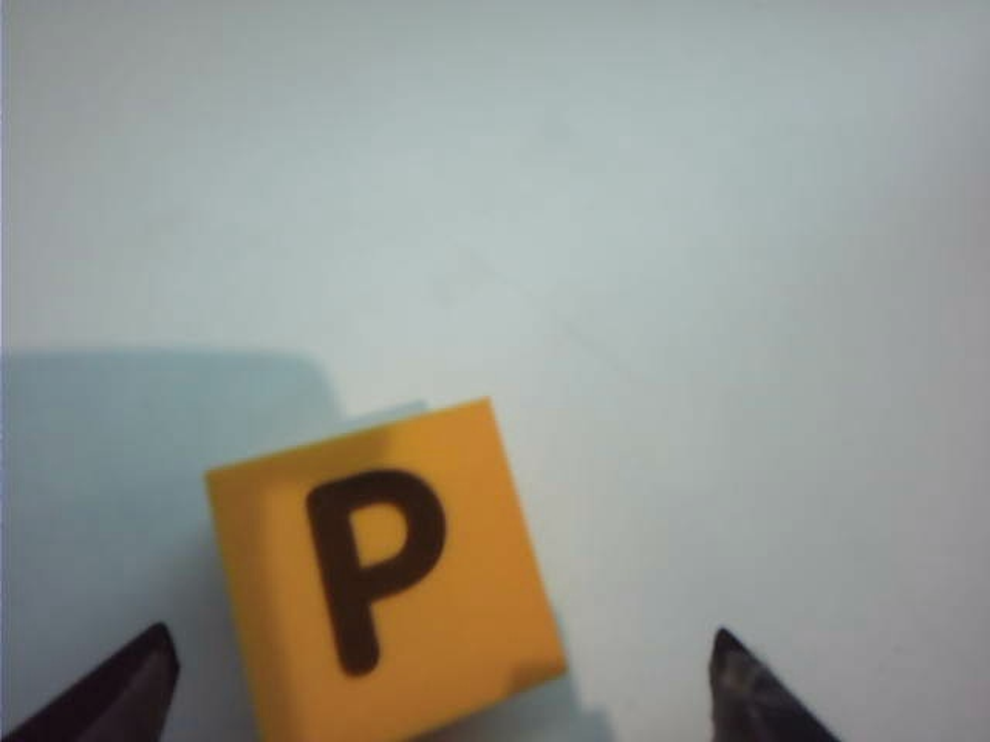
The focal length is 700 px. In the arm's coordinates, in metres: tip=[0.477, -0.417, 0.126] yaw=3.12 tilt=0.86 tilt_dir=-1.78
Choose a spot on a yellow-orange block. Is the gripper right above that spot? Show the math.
Yellow-orange block: at (389, 574)
Spot straight below the gripper: (423, 647)
Error right in the image ~ -0.006 m
Error up in the image ~ 0.011 m
Image right, in the arm's axes = (cos(yaw), sin(yaw)) = (cos(3.12), sin(3.12)) = (-1.000, 0.022)
Image up, in the arm's axes = (-sin(yaw), cos(yaw)) = (-0.022, -1.000)
Move = error right * image right + error up * image up = -0.006 * (-1.000, 0.022) + 0.011 * (-0.022, -1.000) = (0.006, -0.011) m
New position = tip + move = (0.477, -0.417) + (0.006, -0.011) = (0.483, -0.428) m
Length of the move = sqrt(0.006**2 + (-0.011)**2) = 0.013 m
Lined up (within 0.02 m)? 0.013 < 0.02, so yes
